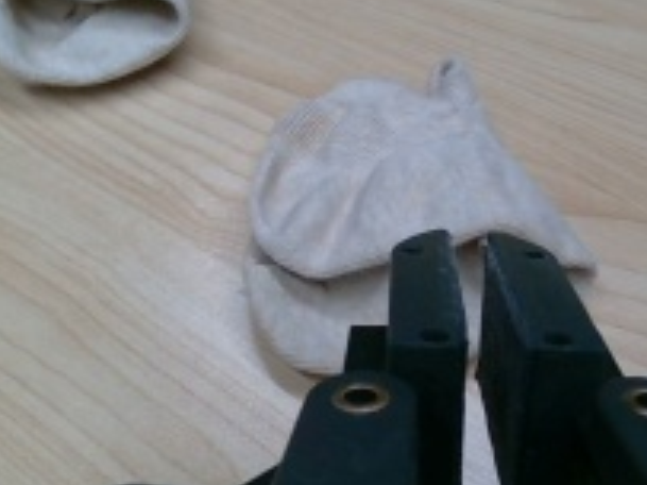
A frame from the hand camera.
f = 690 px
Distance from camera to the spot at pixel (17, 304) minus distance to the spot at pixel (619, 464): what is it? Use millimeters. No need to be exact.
~126 mm

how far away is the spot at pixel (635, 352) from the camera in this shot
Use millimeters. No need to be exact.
~169 mm

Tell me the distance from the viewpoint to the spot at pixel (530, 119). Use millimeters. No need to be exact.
~231 mm

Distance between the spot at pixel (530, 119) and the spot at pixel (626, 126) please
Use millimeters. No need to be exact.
~33 mm

